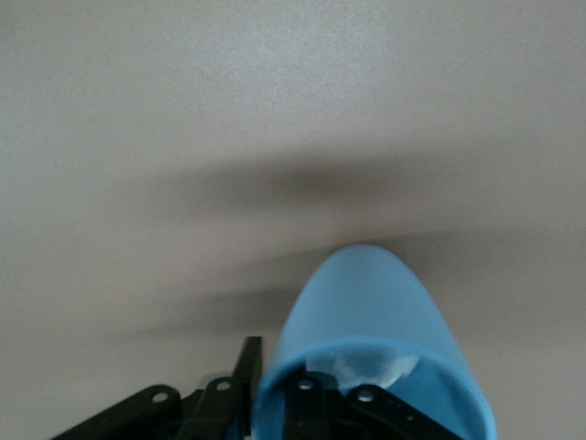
Q: How far does the camera sit from the spot at (x=181, y=236)? Use a full sentence.
A: The picture puts the spot at (x=181, y=236) at a depth of 208 mm.
Q: Say the depth of the spot at (x=211, y=14). Use a full sentence.
A: The spot at (x=211, y=14) appears at a camera distance of 174 mm.
Q: What's the distance to the white wad located at (x=367, y=366) from the camera position? Use a full sentence.
A: In this image, the depth of the white wad located at (x=367, y=366) is roughly 188 mm.
Q: Length of the straight line joining the white wad located at (x=367, y=366) and the spot at (x=204, y=243)? Use a full sentence.
A: The white wad located at (x=367, y=366) and the spot at (x=204, y=243) are 114 mm apart.
